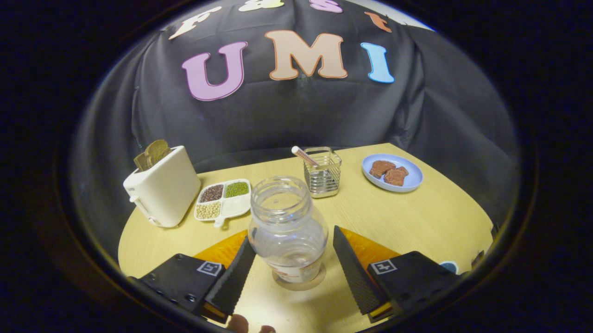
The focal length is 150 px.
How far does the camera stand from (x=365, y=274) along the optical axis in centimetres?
6.3

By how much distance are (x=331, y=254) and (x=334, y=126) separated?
58.3cm

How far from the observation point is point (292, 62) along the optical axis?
44.2 cm

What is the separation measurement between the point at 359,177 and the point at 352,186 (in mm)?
49

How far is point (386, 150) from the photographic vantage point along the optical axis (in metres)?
0.556

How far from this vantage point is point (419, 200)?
299 millimetres

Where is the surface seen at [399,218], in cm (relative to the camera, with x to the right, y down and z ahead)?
(20.9, 11.3, 26.1)

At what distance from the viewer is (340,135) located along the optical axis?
66.5cm

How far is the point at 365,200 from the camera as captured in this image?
31.3cm

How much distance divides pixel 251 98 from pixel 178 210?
49.6cm

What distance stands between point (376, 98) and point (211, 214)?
839mm

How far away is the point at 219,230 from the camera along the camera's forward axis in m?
0.256

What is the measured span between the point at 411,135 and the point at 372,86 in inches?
18.84

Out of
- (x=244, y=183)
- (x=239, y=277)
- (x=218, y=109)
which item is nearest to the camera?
(x=239, y=277)

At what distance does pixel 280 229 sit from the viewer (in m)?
0.094

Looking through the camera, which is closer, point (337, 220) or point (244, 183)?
point (337, 220)

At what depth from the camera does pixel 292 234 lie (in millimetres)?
99

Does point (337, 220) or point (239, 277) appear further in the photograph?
point (337, 220)

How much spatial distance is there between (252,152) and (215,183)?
0.859ft

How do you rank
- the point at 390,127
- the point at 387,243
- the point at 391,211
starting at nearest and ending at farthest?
the point at 387,243
the point at 391,211
the point at 390,127

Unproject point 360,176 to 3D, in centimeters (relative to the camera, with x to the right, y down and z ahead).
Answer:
(16.2, 1.4, 39.1)

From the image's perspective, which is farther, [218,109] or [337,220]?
[218,109]

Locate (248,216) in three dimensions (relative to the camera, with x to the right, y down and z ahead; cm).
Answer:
(-10.8, 10.4, 29.0)
